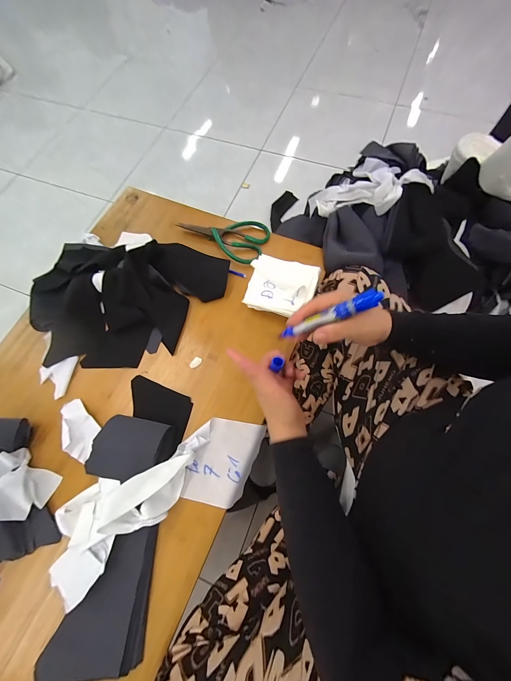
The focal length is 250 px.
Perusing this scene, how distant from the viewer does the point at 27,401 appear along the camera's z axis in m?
0.424

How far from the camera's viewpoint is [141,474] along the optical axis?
1.184 feet

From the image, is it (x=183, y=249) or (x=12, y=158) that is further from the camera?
(x=12, y=158)

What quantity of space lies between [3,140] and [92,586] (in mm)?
1587

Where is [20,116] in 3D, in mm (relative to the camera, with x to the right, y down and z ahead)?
(-968, -927, 1051)

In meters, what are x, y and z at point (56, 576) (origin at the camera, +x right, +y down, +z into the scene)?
(-0.265, 0.315, 0.340)

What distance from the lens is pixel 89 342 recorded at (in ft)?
1.489

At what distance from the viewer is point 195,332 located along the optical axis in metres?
0.461

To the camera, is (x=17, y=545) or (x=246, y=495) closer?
(x=17, y=545)

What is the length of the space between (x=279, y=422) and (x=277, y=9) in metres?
2.204

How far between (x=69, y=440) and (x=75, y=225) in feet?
2.407

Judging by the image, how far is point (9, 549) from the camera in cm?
34.3

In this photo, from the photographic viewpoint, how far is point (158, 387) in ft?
1.404

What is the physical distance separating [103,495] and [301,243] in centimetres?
53.9

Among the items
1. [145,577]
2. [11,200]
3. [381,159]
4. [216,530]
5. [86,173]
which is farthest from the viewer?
[86,173]

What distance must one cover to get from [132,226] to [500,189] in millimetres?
761

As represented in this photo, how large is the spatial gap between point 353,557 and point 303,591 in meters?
0.066

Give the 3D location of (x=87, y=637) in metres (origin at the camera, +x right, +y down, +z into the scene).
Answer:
(-0.198, 0.351, 0.300)

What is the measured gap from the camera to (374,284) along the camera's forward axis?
42.5 centimetres

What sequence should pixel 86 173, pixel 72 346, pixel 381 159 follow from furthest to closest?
pixel 86 173, pixel 381 159, pixel 72 346

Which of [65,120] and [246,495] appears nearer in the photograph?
[246,495]

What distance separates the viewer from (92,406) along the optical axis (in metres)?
0.418

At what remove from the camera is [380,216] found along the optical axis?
0.496 meters
